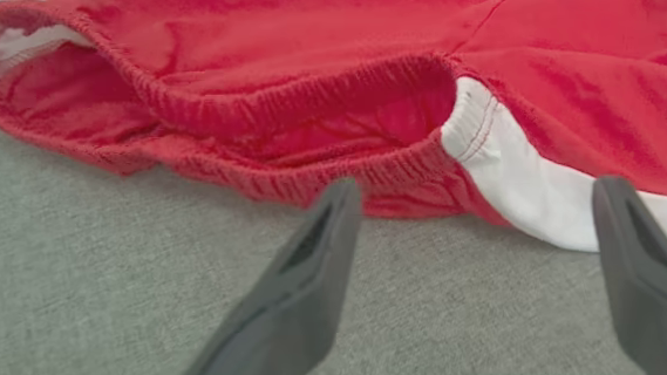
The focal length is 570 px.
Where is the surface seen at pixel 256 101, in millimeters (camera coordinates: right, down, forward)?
(-24, -29, 202)

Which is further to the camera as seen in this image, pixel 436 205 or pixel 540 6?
pixel 540 6

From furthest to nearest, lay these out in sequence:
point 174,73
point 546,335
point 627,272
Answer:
point 174,73, point 546,335, point 627,272

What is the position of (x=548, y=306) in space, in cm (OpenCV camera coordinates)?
(7.0, 4.0, 17.8)

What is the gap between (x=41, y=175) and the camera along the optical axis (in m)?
0.222

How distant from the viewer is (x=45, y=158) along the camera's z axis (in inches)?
8.98

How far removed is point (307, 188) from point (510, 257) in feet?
0.241

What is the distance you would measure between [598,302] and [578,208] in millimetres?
34

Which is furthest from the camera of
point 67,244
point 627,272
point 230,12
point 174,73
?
point 230,12

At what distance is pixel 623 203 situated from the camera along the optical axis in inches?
3.58

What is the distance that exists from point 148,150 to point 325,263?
0.135 metres

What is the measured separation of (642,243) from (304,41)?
21.5cm

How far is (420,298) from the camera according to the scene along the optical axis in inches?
7.13

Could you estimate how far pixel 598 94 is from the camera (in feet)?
0.728

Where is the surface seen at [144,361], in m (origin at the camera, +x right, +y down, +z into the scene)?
(-0.049, 0.047, 0.168)

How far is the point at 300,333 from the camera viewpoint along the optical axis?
8.6cm

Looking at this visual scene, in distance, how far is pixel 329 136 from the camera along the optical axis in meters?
0.208

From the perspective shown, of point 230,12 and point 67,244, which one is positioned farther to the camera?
point 230,12

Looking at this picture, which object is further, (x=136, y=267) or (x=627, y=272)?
(x=136, y=267)

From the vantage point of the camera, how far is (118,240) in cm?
19.8

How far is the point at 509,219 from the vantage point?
18.7cm

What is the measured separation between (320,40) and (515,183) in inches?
5.19
